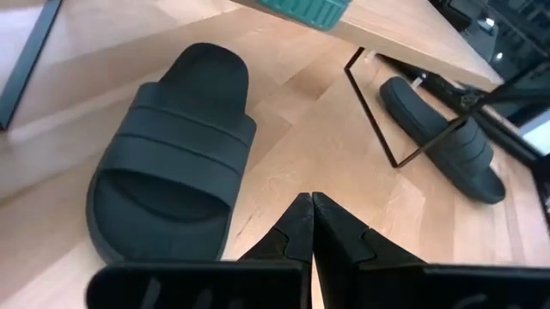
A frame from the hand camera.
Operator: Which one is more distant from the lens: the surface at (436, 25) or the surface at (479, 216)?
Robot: the surface at (479, 216)
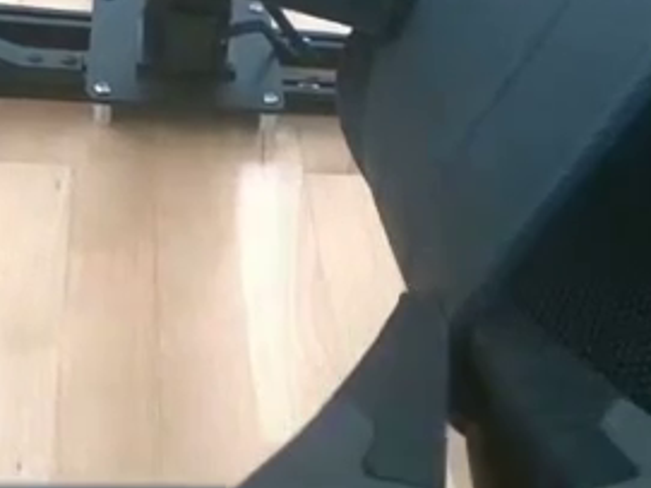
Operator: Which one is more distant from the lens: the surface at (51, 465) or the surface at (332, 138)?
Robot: the surface at (332, 138)
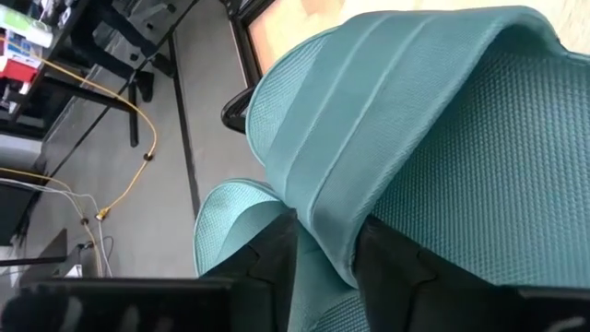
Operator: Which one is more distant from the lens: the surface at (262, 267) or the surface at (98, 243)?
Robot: the surface at (98, 243)
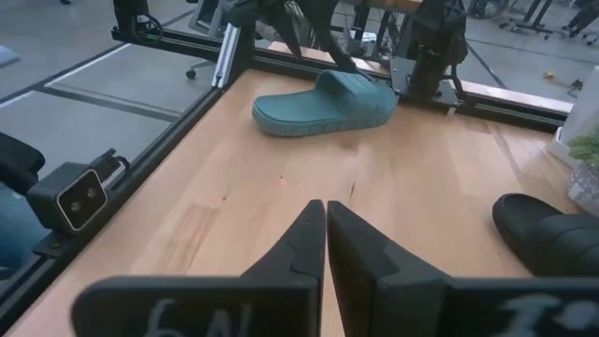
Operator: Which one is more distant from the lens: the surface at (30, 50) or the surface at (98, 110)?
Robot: the surface at (30, 50)
